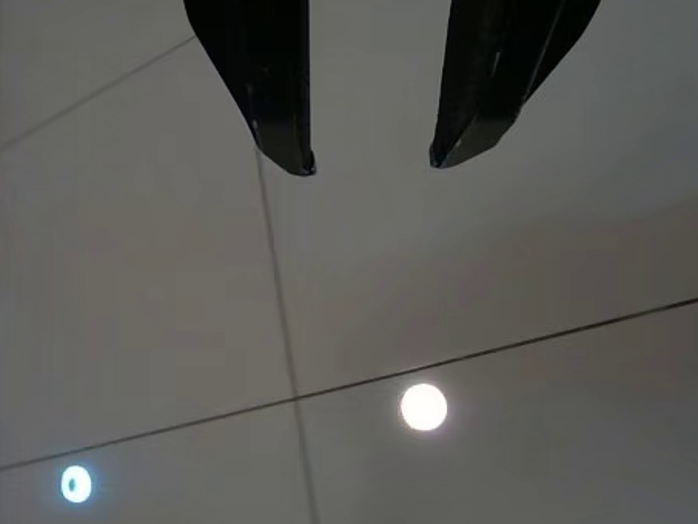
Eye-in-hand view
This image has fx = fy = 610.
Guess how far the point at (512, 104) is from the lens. 8.4 centimeters
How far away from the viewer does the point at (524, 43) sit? 7.5 centimeters
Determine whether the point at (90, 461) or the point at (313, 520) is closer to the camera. The point at (313, 520)
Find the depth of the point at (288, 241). 76.8 centimeters
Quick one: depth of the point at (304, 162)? 9.8 centimeters
